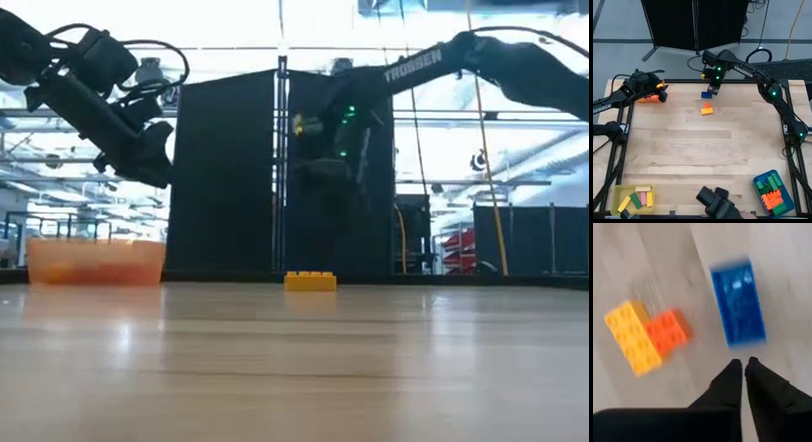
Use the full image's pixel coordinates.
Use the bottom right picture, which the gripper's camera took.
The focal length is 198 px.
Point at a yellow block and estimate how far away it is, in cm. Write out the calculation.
Location: (633, 346)
Opposite edges: (619, 306), (654, 366)
Span in pixels = √((654 − 619)² + (366 − 306)²) = 69 px
Actual span ≈ 6.2 cm
Depth = focal length × actual span ÷ span in pixels = 198 × 6.2 ÷ 69 = 17.8 cm
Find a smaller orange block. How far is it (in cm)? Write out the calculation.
Location: (668, 332)
Opposite edges: (652, 342), (686, 321)
Span in pixels = √((686 − 652)² + (342 − 321)²) = 40 px
Actual span ≈ 3.5 cm
Depth = focal length × actual span ÷ span in pixels = 198 × 3.5 ÷ 40 = 17.3 cm
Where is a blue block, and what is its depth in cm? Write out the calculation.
Location: (738, 300)
Opposite edges: (719, 307), (758, 299)
Span in pixels = √((758 − 719)² + (307 − 299)²) = 40 px
Actual span ≈ 3.0 cm
Depth = focal length × actual span ÷ span in pixels = 198 × 3.0 ÷ 40 = 14.8 cm
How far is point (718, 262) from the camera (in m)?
0.17
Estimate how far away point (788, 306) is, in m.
0.17
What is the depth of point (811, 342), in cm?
16.7
